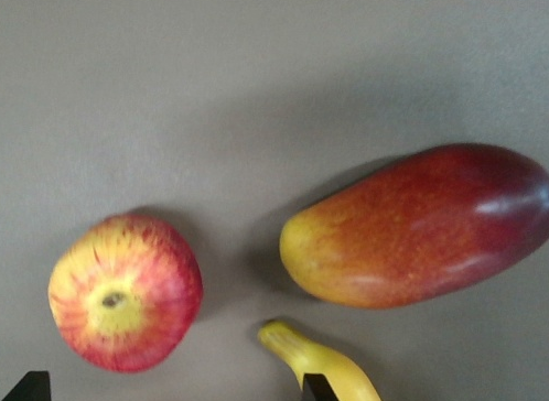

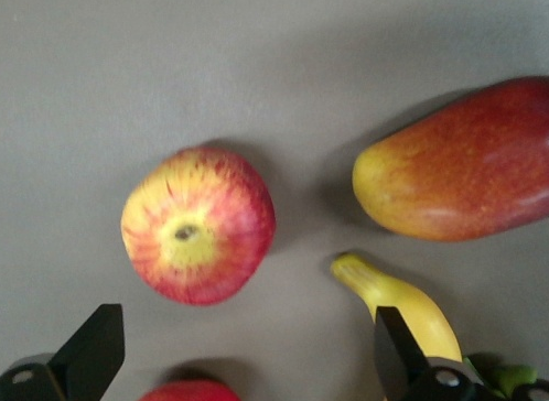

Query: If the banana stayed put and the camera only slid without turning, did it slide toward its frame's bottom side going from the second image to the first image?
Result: No
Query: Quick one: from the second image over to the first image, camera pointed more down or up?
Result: Up
